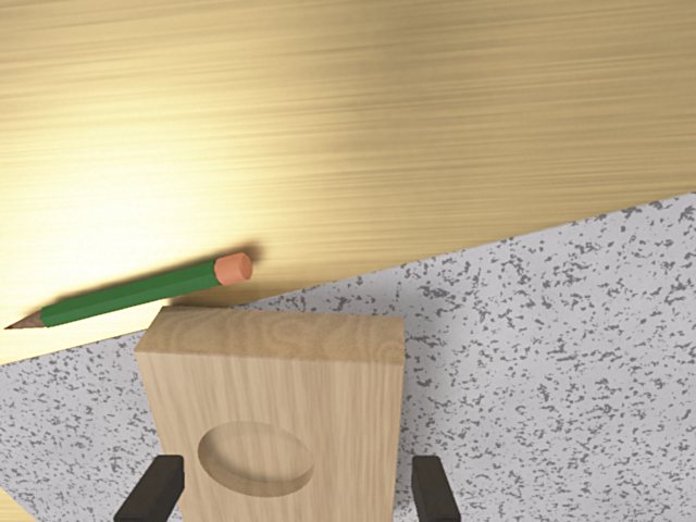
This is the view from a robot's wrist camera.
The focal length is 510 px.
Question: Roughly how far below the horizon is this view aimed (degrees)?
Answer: 58

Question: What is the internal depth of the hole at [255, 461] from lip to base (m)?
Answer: 0.007

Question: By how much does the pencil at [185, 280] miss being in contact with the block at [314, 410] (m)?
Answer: 0.004

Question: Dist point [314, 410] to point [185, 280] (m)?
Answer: 0.062

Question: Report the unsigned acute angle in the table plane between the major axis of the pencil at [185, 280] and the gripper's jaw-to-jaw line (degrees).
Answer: 19

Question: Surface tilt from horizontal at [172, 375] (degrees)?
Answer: 0

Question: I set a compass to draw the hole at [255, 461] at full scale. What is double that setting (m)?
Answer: 0.044

